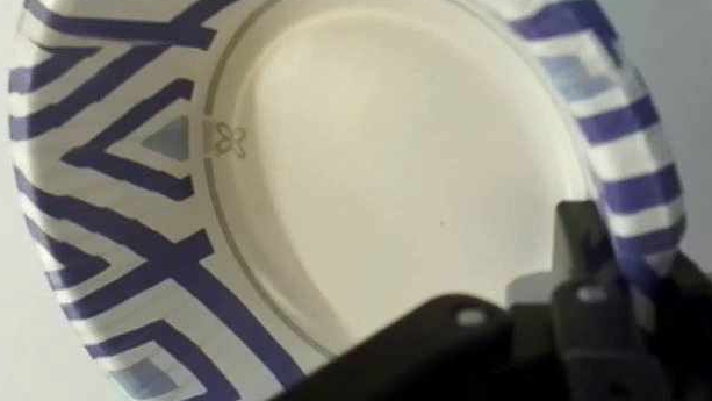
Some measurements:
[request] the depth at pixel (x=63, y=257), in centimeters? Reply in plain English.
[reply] From the viewpoint of this photo, pixel (x=63, y=257) is 20.4 centimeters away.
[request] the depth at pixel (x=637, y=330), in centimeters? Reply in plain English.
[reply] From the viewpoint of this photo, pixel (x=637, y=330) is 11.4 centimeters away.
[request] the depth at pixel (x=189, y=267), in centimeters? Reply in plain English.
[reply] From the viewpoint of this photo, pixel (x=189, y=267) is 22.0 centimeters away.
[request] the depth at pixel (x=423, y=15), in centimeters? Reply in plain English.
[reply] From the viewpoint of this photo, pixel (x=423, y=15) is 18.5 centimeters away.
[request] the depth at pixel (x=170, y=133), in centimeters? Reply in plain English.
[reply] From the viewpoint of this photo, pixel (x=170, y=133) is 21.1 centimeters away.
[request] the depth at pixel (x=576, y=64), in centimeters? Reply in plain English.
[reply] From the viewpoint of this photo, pixel (x=576, y=64) is 12.5 centimeters away.
